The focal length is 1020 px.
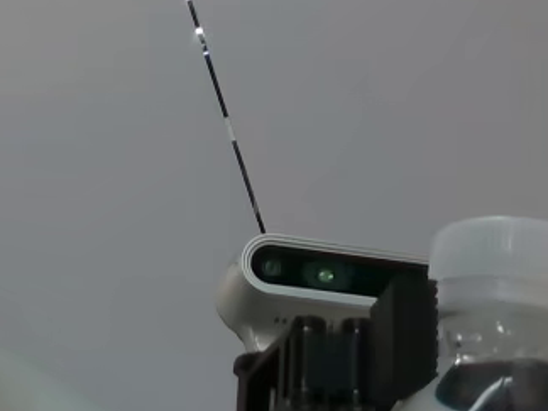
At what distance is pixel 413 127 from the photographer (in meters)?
0.82

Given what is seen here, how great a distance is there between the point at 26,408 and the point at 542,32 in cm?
57.0

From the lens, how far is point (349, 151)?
817 mm

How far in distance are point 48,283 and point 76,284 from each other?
0.89 inches

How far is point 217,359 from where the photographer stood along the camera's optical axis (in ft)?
2.64

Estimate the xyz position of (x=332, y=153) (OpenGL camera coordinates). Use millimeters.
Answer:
(46, 41, -816)

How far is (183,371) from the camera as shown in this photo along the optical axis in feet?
2.63

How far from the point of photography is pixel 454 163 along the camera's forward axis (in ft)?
2.70

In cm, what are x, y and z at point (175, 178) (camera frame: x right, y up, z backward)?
(-7.8, 2.1, -80.3)

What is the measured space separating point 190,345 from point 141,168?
0.478 ft

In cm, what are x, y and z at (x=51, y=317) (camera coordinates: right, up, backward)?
(-17.5, -8.8, -79.2)

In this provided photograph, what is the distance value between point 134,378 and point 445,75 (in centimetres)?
34.2

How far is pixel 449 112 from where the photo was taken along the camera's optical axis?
82.3cm

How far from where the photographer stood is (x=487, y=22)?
826 mm

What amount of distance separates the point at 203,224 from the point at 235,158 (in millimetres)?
58

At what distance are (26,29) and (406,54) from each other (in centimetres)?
29.8

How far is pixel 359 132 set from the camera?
0.82m

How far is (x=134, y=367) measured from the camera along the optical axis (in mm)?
797
